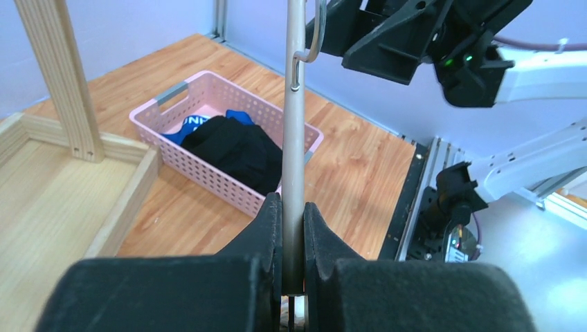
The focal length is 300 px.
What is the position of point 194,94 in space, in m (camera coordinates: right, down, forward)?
(-0.219, -0.157, 0.627)

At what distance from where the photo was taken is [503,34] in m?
0.620

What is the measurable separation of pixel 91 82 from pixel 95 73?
0.073ft

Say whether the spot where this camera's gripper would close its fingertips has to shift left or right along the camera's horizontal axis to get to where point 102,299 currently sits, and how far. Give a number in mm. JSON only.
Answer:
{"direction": "left", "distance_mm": 20}

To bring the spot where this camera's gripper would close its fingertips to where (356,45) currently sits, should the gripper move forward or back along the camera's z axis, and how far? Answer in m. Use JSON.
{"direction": "forward", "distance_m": 0.086}

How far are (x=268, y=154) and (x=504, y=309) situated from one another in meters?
0.507

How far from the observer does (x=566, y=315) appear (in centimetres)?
55.5

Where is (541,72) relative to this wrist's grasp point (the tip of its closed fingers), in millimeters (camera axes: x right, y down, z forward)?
(283, -130, 193)

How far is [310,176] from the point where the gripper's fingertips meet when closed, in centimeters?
47.4

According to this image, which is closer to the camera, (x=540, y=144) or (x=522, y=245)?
(x=540, y=144)

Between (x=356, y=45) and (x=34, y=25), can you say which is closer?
(x=356, y=45)

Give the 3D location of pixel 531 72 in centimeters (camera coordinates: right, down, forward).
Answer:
(27.0, -11.2, 34.2)

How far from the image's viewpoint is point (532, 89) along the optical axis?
0.355m

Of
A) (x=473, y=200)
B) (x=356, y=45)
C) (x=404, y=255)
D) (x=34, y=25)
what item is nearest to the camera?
(x=356, y=45)

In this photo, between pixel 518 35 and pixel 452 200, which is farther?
pixel 518 35

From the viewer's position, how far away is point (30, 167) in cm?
47.9

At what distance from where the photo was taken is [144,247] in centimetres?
44.9

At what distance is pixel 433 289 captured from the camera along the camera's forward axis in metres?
0.032

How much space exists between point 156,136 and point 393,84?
0.605m

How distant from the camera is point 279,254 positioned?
0.268 feet

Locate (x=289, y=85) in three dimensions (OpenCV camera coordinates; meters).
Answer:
(-0.005, -0.041, 0.146)

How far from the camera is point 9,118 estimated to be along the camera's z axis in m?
0.475

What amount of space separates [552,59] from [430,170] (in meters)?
0.409

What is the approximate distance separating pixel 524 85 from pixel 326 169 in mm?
376

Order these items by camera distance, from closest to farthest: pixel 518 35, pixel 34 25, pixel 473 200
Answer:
pixel 34 25 → pixel 473 200 → pixel 518 35

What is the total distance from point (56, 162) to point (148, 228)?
0.200 meters

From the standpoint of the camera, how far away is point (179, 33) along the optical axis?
813mm
